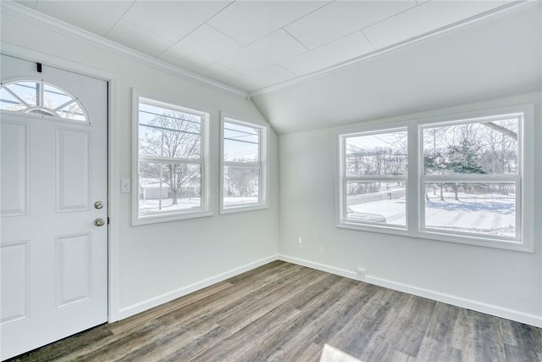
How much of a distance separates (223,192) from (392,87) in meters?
2.33

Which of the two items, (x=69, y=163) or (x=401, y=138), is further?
(x=401, y=138)

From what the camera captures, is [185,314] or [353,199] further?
[353,199]

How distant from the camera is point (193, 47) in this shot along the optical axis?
2.31 metres

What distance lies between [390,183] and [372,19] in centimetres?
191

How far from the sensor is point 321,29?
6.63 feet

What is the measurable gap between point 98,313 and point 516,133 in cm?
423

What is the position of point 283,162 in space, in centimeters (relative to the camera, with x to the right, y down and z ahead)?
(20, -31, 409)

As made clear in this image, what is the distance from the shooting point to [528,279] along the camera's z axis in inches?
89.7

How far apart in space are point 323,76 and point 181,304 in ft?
9.62

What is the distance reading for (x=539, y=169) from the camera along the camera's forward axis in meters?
2.22

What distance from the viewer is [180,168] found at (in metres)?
2.86

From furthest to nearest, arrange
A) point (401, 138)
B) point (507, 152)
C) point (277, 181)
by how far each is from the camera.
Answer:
1. point (277, 181)
2. point (401, 138)
3. point (507, 152)

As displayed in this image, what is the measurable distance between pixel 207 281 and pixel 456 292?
2754 millimetres

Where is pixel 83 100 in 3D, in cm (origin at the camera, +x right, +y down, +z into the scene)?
(-160, -69, 213)

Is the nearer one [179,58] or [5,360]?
[5,360]

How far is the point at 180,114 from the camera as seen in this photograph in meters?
2.87

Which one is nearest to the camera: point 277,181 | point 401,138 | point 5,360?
point 5,360

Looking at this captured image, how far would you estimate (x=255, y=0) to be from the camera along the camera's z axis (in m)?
1.72

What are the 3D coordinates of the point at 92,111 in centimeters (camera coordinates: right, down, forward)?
(-156, -61, 217)

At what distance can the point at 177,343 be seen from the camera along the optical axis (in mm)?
1993

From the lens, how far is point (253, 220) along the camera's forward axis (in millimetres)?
3697

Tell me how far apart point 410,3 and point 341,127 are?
1793mm
